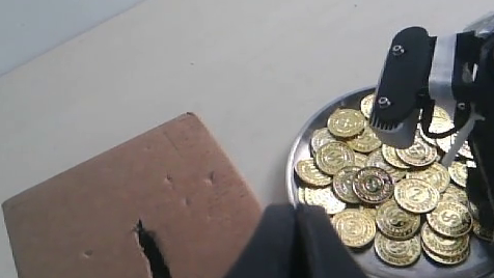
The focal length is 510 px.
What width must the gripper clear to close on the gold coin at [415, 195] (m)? I'd say 0.034 m.
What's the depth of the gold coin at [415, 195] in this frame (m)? Depth: 0.412 m.
